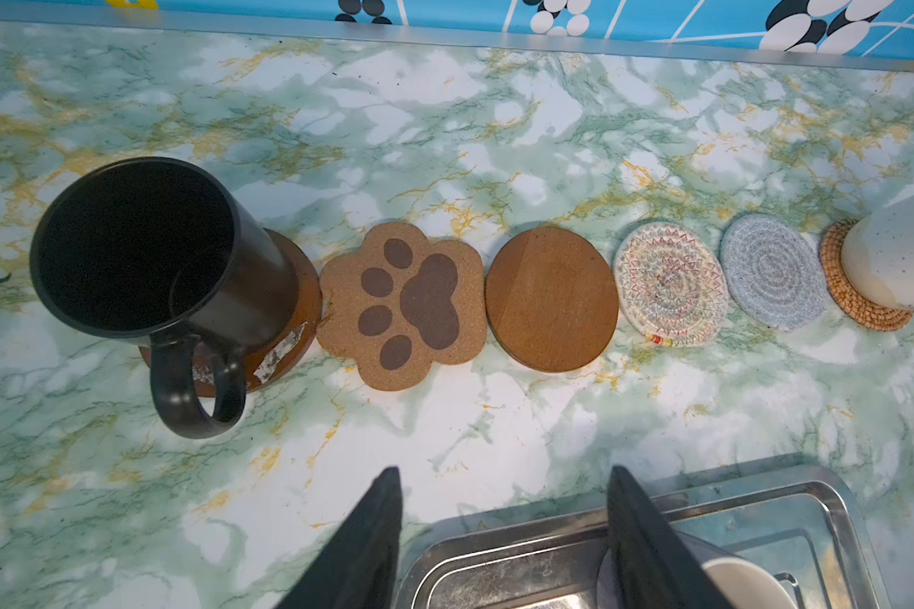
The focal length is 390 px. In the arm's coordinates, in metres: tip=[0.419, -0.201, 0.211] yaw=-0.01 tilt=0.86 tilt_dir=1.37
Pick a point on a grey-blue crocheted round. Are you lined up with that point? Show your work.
Grey-blue crocheted round: pixel (774, 270)
Going straight down, the gripper lands at: (437, 449)
Offset right in the picture ~ 0.301 m
Offset up in the picture ~ 0.138 m
Picture right, in the arm's axes = (cos(yaw), sin(yaw)) = (cos(-0.01), sin(-0.01)) = (1.000, -0.010)
Picture up, in the arm's axes = (-sin(yaw), cos(yaw)) = (0.010, 1.000)
Move = offset right * picture right + offset up * picture up = 0.301 * (1.000, -0.010) + 0.138 * (0.010, 1.000) = (0.302, 0.135) m
Goal = tip + move = (0.419, -0.201) + (0.302, 0.135) = (0.721, -0.066) m
Length of the move = sqrt(0.302**2 + 0.135**2) = 0.331 m
Lined up (within 0.02 m)? 0.331 >= 0.02, so no
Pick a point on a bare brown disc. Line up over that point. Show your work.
Bare brown disc: pixel (552, 299)
Going straight down, the gripper lands at: (437, 449)
Offset right in the picture ~ 0.085 m
Offset up in the picture ~ 0.103 m
Picture right, in the arm's axes = (cos(yaw), sin(yaw)) = (cos(-0.01), sin(-0.01)) = (1.000, -0.010)
Picture up, in the arm's axes = (-sin(yaw), cos(yaw)) = (0.010, 1.000)
Move = offset right * picture right + offset up * picture up = 0.085 * (1.000, -0.010) + 0.103 * (0.010, 1.000) = (0.086, 0.102) m
Goal = tip + move = (0.419, -0.201) + (0.086, 0.102) = (0.505, -0.099) m
Length of the move = sqrt(0.086**2 + 0.102**2) = 0.133 m
Lined up to begin with (within 0.02 m)? 0.133 >= 0.02, so no
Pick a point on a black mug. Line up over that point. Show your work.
Black mug: pixel (159, 251)
Going straight down, the gripper lands at: (437, 449)
Offset right in the picture ~ -0.173 m
Offset up in the picture ~ 0.106 m
Picture right, in the arm's axes = (cos(yaw), sin(yaw)) = (cos(-0.01), sin(-0.01)) = (1.000, -0.010)
Picture up, in the arm's axes = (-sin(yaw), cos(yaw)) = (0.010, 1.000)
Move = offset right * picture right + offset up * picture up = -0.173 * (1.000, -0.010) + 0.106 * (0.010, 1.000) = (-0.172, 0.108) m
Goal = tip + move = (0.419, -0.201) + (-0.172, 0.108) = (0.247, -0.093) m
Length of the move = sqrt((-0.172)**2 + 0.108**2) = 0.203 m
Lined up to begin with (within 0.02 m)? 0.203 >= 0.02, so no
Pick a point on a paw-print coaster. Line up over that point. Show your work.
Paw-print coaster: pixel (402, 305)
Going straight down, the gripper lands at: (437, 449)
Offset right in the picture ~ -0.031 m
Offset up in the picture ~ 0.094 m
Picture right, in the arm's axes = (cos(yaw), sin(yaw)) = (cos(-0.01), sin(-0.01)) = (1.000, -0.010)
Picture up, in the arm's axes = (-sin(yaw), cos(yaw)) = (0.010, 1.000)
Move = offset right * picture right + offset up * picture up = -0.031 * (1.000, -0.010) + 0.094 * (0.010, 1.000) = (-0.030, 0.094) m
Goal = tip + move = (0.419, -0.201) + (-0.030, 0.094) = (0.389, -0.107) m
Length of the move = sqrt((-0.030)**2 + 0.094**2) = 0.099 m
Lined up to begin with (within 0.02 m)? 0.099 >= 0.02, so no
